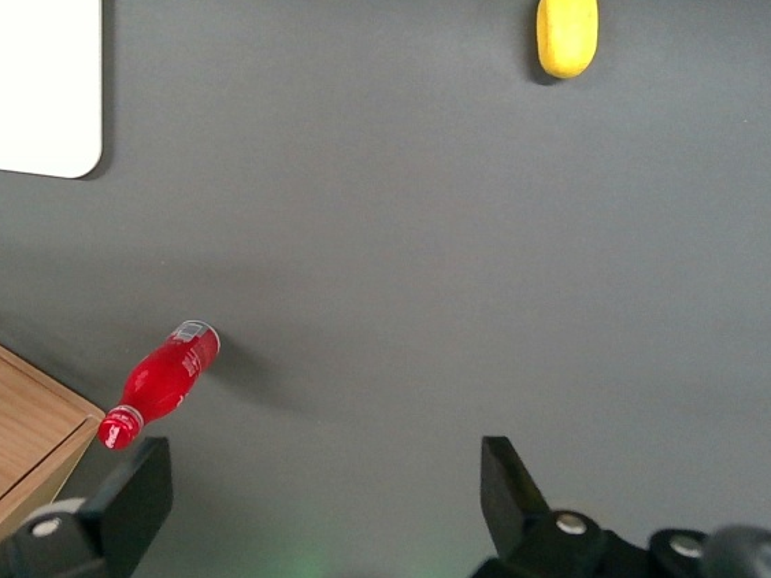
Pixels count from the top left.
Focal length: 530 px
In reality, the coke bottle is 5 centimetres wide.
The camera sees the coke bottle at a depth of 46 centimetres.
